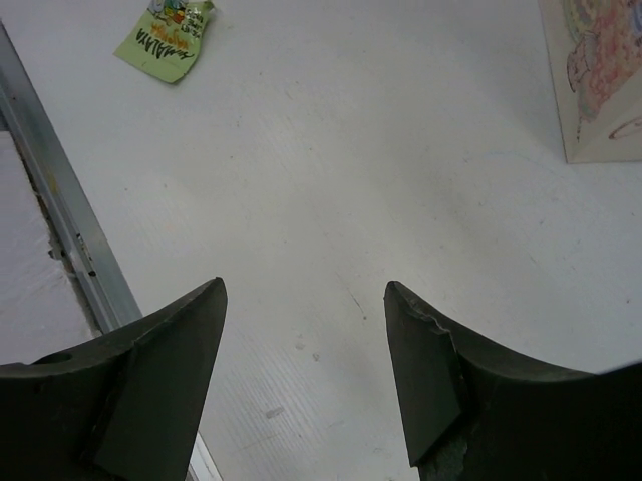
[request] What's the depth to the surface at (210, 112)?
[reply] 14.5 inches
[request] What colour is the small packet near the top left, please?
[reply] The small packet is yellowish-green.
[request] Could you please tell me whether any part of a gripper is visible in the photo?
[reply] Yes, two dark gripper fingers are visible at the bottom of the photo.
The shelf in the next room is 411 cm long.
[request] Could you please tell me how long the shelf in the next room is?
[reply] The shelf in the next room is 411 cm long.
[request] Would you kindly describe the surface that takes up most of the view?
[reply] It is a flat, whitish surface with some small marks and scuffs.
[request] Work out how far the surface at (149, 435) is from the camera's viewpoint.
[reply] 3.3 inches
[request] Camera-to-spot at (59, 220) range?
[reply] 14.3 inches
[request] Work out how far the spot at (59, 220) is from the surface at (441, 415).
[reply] 15.6 inches
